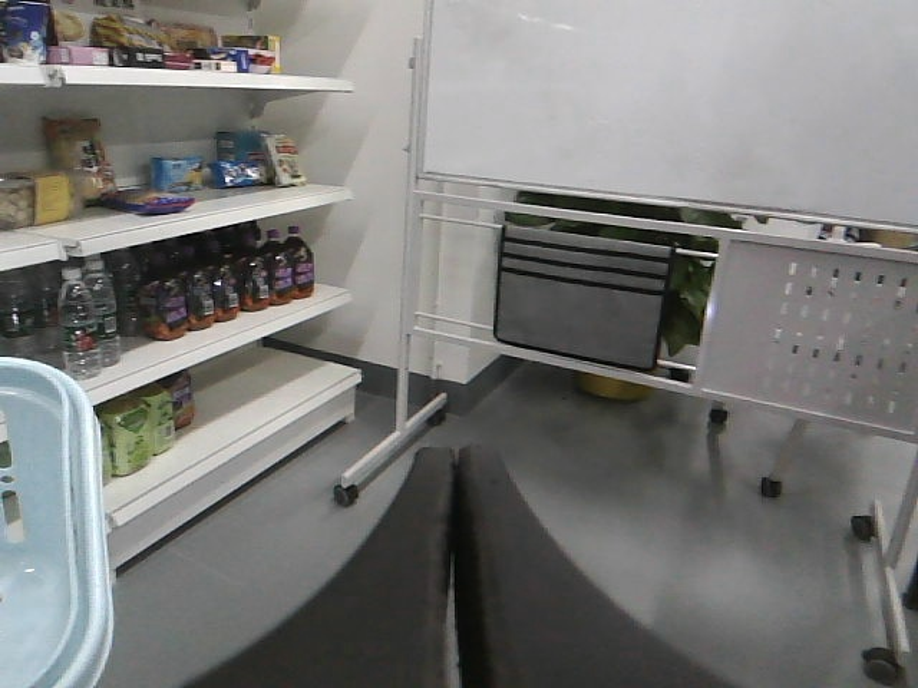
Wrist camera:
Give me the side offset to the light blue basket at (49, 465), measured from the fingertips. Measure in centimeters. No need to be exact. Spell it out.
Left by twenty centimetres
How far forward, along the gripper's axis, is the light blue basket at (49, 465) from the tips of the jaws? Measure in centimeters. No need to be exact. Spell it out.
Twenty-one centimetres
